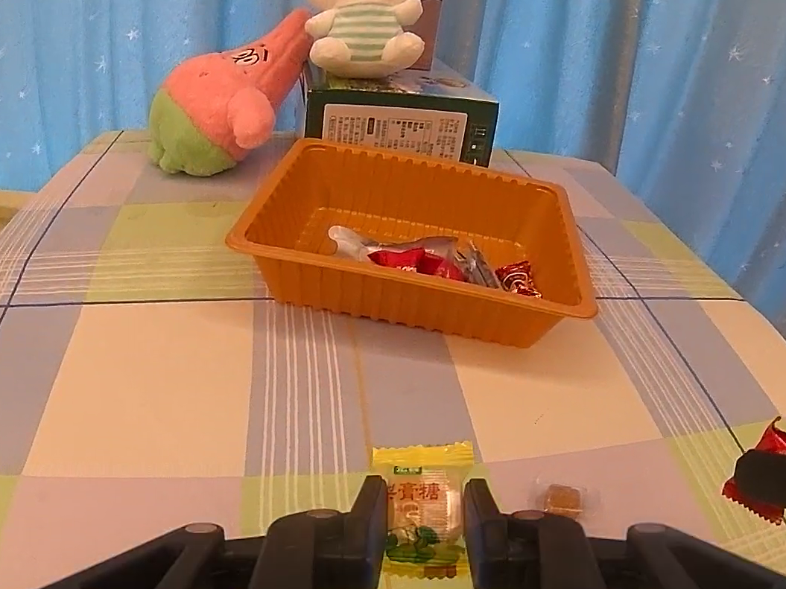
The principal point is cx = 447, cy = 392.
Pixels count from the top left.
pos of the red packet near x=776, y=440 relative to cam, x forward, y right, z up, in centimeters 18.2, 13.4, -3.3
